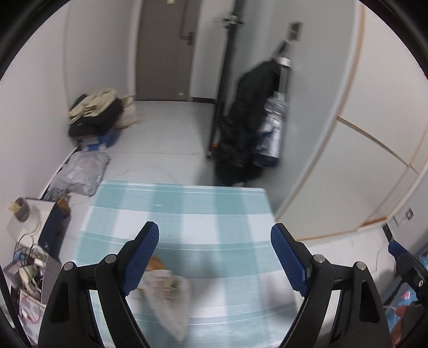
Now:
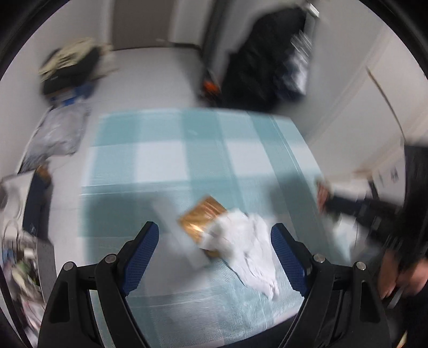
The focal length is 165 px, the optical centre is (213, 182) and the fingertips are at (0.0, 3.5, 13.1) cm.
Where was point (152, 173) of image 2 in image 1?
[125, 232]
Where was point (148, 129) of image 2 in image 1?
[129, 199]
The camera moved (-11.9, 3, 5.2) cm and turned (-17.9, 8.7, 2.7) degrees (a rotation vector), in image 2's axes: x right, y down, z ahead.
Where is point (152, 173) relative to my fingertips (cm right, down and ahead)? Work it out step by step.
Match in image 1: (125, 232)
Lens distortion: too large to triangulate
Estimated depth: about 18.8 cm
Right of the camera: about -7.2 cm
Down from the camera: about -1.1 cm
From the fingertips = (right, down, depth) - fingertips = (-7.2, -1.1, 18.8) - (0.0, 3.5, 13.1) = (-7.2, -4.6, 5.7) cm
Between the fingers? no
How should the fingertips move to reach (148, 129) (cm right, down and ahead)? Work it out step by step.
Match in image 1: (129, 199)
Lens distortion: too large to triangulate
Estimated depth: about 21.6 cm
Right of the camera: about -9.3 cm
Down from the camera: about -7.6 cm
From the fingertips = (right, down, depth) - fingertips = (-9.3, -7.6, 21.6) - (0.0, 3.5, 13.1) = (-9.3, -11.1, 8.5) cm
Between the fingers? no
